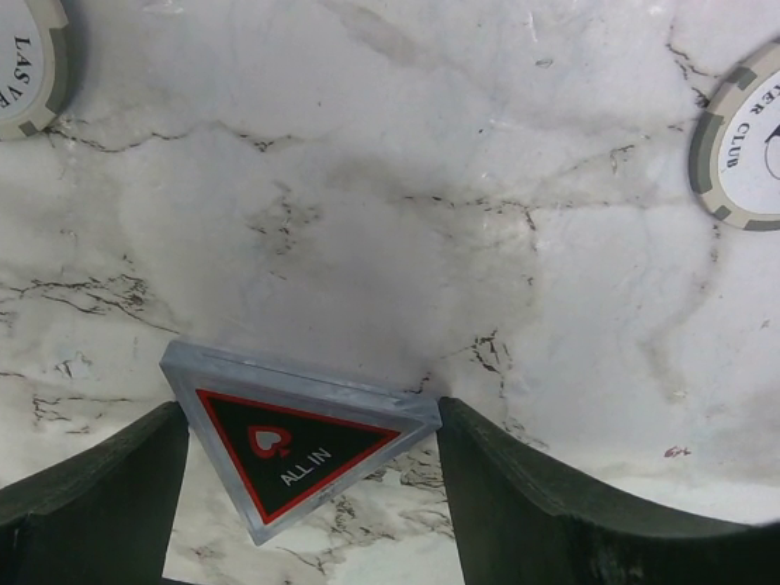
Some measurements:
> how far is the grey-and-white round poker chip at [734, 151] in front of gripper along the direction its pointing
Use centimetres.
1.9cm in the pointing direction.
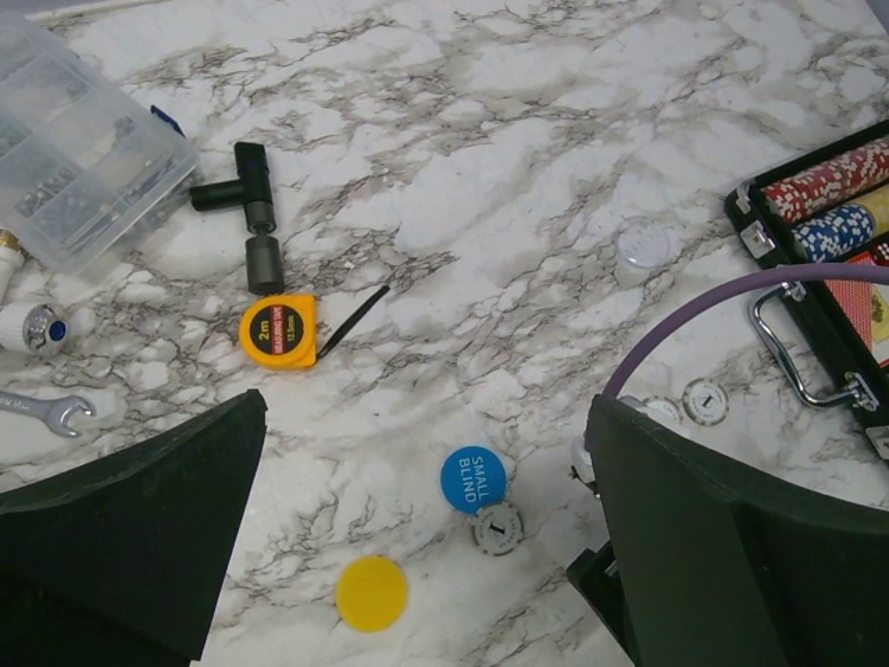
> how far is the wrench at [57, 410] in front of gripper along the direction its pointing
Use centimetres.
13.1cm in the pointing direction.
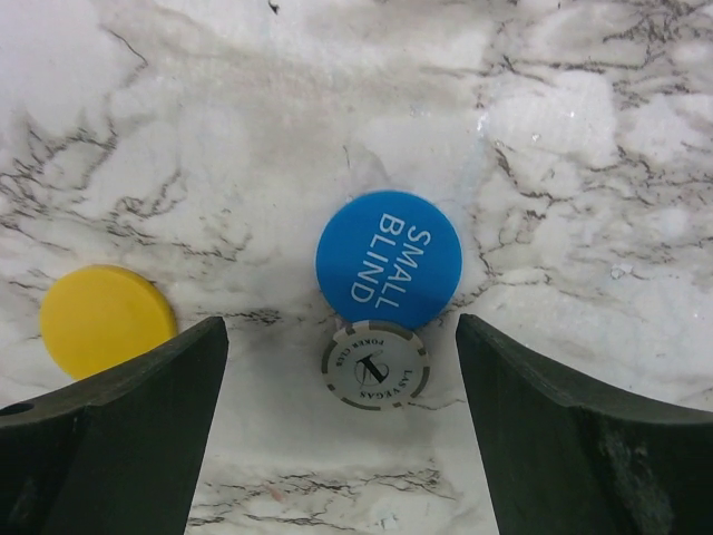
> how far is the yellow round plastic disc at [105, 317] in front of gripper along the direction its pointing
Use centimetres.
0.9cm in the pointing direction.
